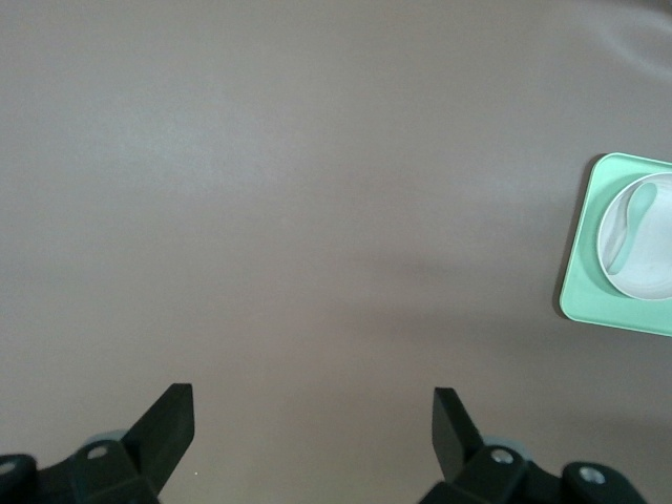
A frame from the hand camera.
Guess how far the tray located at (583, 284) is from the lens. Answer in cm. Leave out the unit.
64.6
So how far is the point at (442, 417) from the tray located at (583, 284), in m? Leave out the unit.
0.622
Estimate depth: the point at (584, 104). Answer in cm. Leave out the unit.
61.3
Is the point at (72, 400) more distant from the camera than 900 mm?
no
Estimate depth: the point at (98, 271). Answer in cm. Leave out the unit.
60.6
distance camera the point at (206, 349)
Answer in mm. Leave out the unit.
630
